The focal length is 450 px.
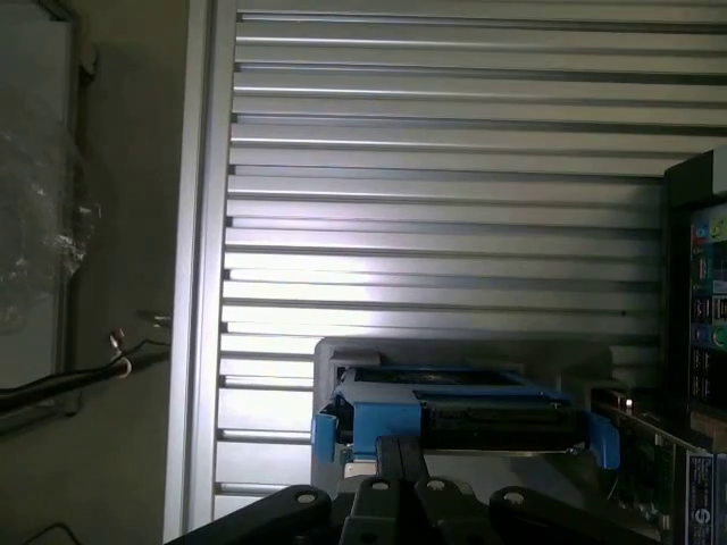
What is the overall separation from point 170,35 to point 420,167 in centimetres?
117.2

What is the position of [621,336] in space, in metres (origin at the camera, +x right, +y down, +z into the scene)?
(0.191, 0.043, 0.327)

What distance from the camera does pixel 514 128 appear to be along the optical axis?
0.34 meters

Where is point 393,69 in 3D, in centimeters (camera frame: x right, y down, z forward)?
(2.4, -15.9, 34.0)

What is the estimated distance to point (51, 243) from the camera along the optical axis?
3.438 feet

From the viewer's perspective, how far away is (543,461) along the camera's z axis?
1.037 ft

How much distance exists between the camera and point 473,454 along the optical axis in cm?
17.5

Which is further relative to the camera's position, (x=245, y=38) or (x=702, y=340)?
(x=245, y=38)

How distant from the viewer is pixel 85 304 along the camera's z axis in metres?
1.16

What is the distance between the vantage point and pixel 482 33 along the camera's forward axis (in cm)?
33.9

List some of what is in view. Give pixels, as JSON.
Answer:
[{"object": "black cable", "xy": [68, 386]}]

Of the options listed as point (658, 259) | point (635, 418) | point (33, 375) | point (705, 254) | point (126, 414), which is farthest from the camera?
point (126, 414)

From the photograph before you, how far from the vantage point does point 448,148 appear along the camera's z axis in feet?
1.10

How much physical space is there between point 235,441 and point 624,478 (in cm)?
26.1

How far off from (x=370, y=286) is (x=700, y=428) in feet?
0.69

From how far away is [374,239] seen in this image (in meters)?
0.33

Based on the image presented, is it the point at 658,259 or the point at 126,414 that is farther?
the point at 126,414
